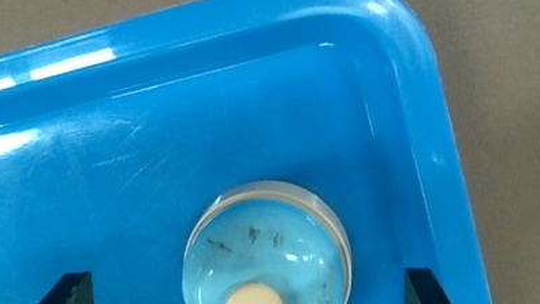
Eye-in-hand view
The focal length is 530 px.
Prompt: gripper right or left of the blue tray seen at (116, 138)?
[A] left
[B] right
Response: [B] right

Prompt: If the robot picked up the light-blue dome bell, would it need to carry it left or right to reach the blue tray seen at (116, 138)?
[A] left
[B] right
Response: [A] left

